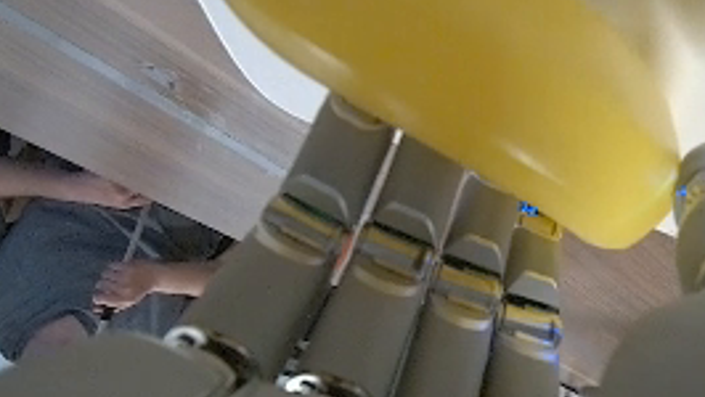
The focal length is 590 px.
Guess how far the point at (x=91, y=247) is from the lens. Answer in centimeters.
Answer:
approximately 148.9cm
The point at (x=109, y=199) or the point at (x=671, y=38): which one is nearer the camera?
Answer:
the point at (x=671, y=38)
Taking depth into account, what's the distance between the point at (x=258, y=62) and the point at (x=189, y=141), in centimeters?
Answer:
approximately 21.0cm
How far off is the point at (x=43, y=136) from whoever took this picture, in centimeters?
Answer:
approximately 54.7cm
